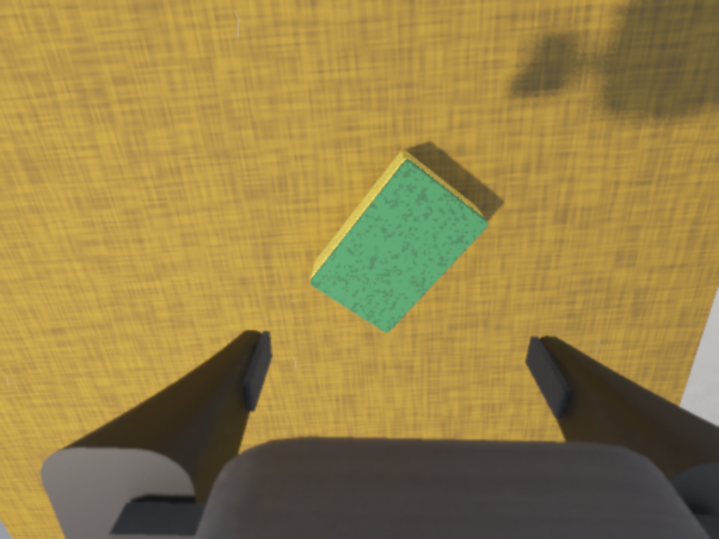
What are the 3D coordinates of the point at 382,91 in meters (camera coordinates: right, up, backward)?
(0.016, 0.120, -0.295)

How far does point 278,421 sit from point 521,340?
240 millimetres

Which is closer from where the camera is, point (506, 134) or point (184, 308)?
point (506, 134)

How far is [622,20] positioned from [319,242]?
0.815ft

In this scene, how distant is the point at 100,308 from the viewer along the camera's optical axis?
14.62 inches

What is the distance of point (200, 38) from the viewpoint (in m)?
0.28

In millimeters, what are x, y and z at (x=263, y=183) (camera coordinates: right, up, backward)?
(-71, 64, -323)

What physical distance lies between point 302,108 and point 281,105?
0.01 metres

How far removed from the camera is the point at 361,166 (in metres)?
0.32

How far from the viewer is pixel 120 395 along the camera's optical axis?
0.41 m

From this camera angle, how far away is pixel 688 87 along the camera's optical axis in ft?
0.96

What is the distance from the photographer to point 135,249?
347 mm

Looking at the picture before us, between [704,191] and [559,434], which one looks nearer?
[704,191]

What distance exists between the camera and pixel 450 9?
274 millimetres

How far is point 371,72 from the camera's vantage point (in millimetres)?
290

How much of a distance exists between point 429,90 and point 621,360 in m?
0.29

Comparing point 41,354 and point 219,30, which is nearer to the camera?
point 219,30
